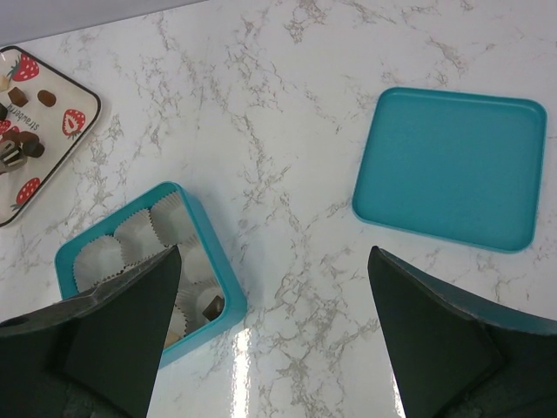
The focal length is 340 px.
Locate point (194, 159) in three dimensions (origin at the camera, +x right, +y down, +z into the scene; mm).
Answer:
(-118, -72, 487)

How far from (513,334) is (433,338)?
0.03 metres

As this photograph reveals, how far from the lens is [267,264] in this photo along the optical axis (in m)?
0.41

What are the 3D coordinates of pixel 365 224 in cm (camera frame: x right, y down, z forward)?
(10.2, 1.7, 39.5)

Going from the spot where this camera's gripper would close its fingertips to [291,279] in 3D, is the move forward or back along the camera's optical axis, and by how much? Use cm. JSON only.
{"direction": "forward", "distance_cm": 24.5}

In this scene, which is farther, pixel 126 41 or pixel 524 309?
pixel 126 41

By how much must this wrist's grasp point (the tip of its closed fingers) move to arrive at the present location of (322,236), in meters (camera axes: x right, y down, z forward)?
(0.056, 0.011, 0.254)

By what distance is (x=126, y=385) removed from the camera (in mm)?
97

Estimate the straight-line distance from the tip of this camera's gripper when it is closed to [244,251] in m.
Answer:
0.28

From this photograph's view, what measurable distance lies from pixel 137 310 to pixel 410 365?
0.09 meters

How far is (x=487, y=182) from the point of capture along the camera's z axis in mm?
376

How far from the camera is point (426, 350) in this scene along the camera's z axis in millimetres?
92

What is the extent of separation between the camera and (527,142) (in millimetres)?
380

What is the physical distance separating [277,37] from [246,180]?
0.25 metres

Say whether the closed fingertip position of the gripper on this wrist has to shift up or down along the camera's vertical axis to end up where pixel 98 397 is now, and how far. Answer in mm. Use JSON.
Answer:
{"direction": "down", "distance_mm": 25}

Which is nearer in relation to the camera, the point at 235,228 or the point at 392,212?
the point at 392,212

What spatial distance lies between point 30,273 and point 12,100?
1.114 feet

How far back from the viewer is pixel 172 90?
0.55 m

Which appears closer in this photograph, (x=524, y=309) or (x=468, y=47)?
(x=524, y=309)

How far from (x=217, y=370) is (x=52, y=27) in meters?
0.73

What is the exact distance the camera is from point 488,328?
0.07 m

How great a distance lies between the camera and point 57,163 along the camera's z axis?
1.796 feet

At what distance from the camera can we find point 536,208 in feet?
1.15

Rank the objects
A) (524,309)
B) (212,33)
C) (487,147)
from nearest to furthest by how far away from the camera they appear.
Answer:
1. (524,309)
2. (487,147)
3. (212,33)

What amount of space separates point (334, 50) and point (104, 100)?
15.44 inches

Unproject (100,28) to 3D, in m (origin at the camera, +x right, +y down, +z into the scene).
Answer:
(-0.341, -0.350, 0.650)

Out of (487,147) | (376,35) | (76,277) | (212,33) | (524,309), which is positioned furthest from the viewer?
(212,33)
